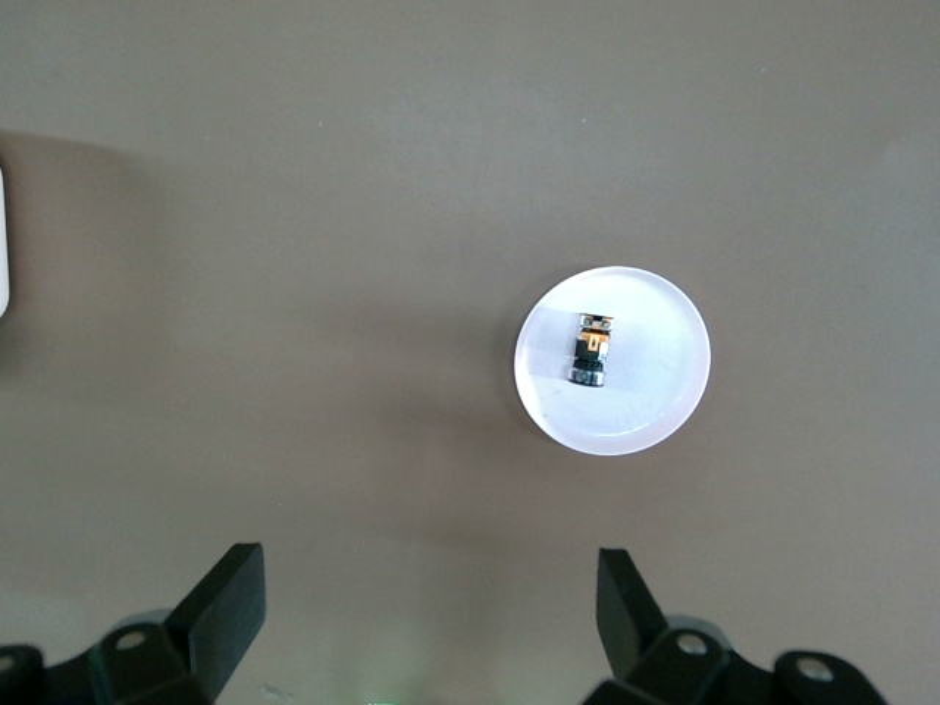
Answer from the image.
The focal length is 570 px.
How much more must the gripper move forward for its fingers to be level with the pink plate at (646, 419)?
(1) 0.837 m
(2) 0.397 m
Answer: (2) 0.397 m
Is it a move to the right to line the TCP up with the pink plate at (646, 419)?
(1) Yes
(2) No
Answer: (1) Yes
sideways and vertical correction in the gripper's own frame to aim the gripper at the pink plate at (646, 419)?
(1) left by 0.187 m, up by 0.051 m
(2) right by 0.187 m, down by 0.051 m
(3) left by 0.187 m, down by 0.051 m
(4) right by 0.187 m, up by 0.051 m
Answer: (2) right by 0.187 m, down by 0.051 m
